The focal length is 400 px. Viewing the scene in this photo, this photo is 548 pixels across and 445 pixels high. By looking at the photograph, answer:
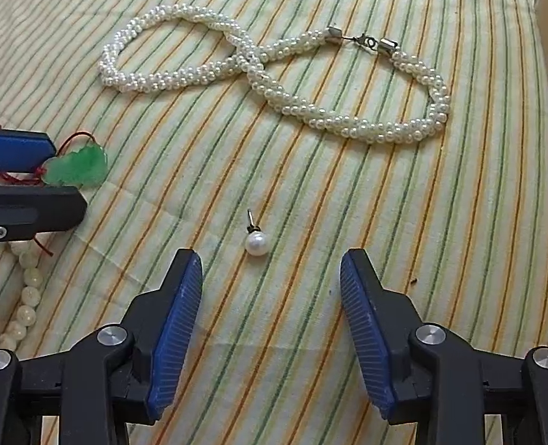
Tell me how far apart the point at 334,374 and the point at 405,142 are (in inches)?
3.50

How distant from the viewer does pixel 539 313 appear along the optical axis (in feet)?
0.40

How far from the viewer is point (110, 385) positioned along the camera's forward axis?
66 millimetres

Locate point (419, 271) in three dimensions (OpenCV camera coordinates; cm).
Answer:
(4.9, 1.8, 13.0)

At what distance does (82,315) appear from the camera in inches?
5.14

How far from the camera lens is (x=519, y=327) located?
0.393ft

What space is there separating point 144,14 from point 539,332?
230 millimetres

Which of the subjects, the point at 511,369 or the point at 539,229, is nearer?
the point at 511,369

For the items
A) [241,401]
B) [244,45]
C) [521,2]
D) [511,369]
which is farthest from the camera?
[521,2]

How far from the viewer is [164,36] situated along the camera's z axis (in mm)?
181

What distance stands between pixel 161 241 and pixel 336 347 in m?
0.07

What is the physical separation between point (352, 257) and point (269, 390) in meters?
0.05

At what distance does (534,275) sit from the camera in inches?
4.94

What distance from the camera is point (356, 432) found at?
11.4 centimetres

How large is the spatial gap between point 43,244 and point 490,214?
173 millimetres

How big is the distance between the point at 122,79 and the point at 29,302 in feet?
0.34

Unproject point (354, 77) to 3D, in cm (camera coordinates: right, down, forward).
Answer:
(3.6, -6.2, 16.5)

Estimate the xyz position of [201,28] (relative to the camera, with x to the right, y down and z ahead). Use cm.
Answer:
(-3.7, -9.6, 18.1)

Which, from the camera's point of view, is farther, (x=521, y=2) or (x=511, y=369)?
(x=521, y=2)

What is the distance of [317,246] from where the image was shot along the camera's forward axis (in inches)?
5.36

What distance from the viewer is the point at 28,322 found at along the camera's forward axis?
0.418 feet

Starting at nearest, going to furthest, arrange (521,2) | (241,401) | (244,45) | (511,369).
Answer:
1. (511,369)
2. (241,401)
3. (244,45)
4. (521,2)
